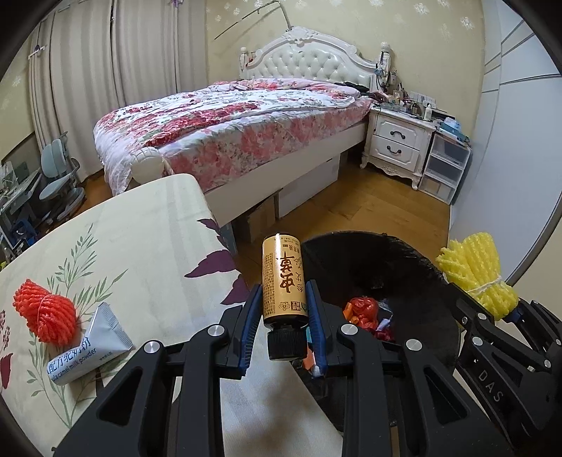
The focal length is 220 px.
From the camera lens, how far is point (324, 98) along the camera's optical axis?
3.515 feet

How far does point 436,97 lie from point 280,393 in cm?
220.9

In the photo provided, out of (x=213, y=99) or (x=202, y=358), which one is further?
(x=213, y=99)

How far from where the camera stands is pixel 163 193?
281mm

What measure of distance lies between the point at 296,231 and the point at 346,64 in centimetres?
173.3

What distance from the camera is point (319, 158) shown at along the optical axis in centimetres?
116.5

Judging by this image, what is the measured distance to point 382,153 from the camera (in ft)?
4.97

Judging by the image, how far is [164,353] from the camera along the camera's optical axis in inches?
2.41

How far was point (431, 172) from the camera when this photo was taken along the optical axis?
136.6 cm

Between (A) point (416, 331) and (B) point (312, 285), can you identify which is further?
(A) point (416, 331)

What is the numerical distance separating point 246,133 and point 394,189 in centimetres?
129.7

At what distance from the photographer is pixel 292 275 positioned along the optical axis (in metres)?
0.11

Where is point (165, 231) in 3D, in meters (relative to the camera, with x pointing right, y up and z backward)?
(-0.134, 0.006, -0.222)

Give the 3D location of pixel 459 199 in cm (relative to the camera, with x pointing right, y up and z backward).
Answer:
(133.2, 28.0, -119.7)

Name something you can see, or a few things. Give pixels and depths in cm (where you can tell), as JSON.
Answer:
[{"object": "small gold-labelled bottle", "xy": [283, 281], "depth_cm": 10.8}, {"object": "grey powder sachet", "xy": [88, 348]}, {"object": "cloth-covered table", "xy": [148, 225], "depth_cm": 22.8}, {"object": "red foam net ball", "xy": [44, 311]}]

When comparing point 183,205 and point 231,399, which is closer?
point 231,399

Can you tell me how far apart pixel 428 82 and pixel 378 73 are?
0.48 m
